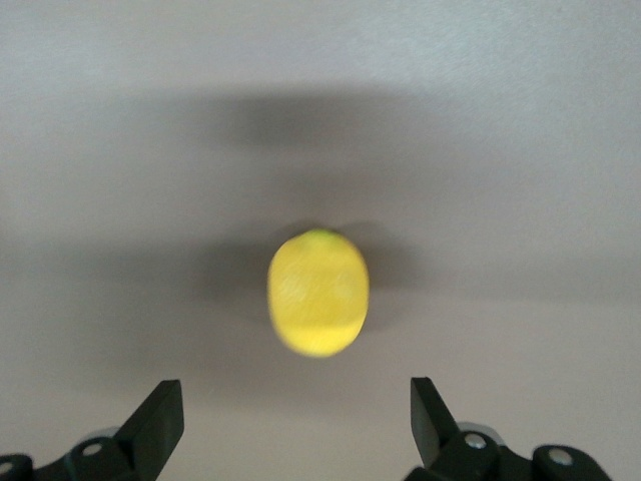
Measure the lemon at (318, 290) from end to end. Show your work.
True size ≈ 7.9 cm
Edge pixels: (318, 229), (318, 357)
Size in the image = 357 − 229 = 128 px
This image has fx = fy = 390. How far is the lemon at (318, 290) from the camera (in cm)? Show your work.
Distance from the camera = focal length × true size ÷ size in the image = 390 × 7.9 ÷ 128 = 24.1 cm
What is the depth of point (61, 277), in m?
0.299
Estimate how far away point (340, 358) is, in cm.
29.8
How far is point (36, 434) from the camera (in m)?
0.373
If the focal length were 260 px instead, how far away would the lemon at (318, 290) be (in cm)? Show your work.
Distance from the camera = focal length × true size ÷ size in the image = 260 × 7.9 ÷ 128 = 16.0 cm
